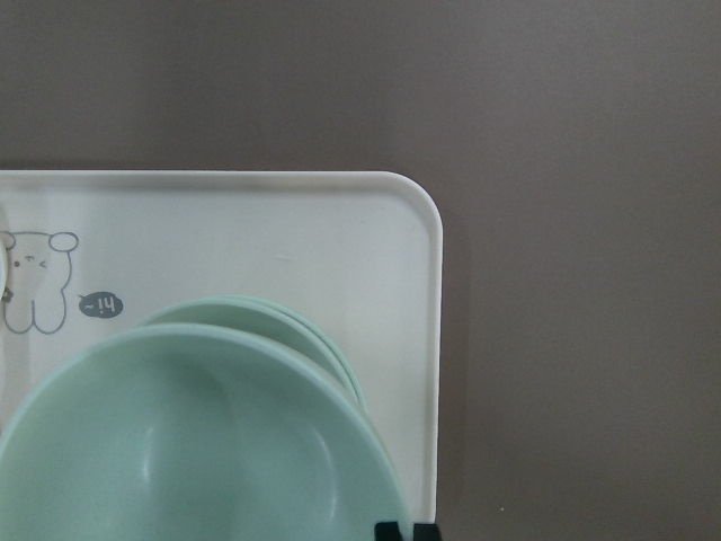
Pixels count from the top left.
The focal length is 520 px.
[request] Compute the norm of the vector from point (557, 20) to point (43, 30). Use metres. Reply in plain English.
[reply] Estimated: 0.299 meters.
[request] Quick one: depth of point (60, 72)? Use metres. Reply in plain English.
[reply] Maybe 0.312 meters.
[request] How much distance separates the camera from point (7, 139)? Use metres. Reply in plain English.
[reply] 0.317 meters, roughly.
[request] Say how far point (7, 139) is from point (587, 276). Use metres. Reply in plain English.
[reply] Around 0.353 meters.
[request] So how far is point (489, 138) from point (219, 286)? Use metres. Reply in plain English.
[reply] My estimate is 0.176 meters.
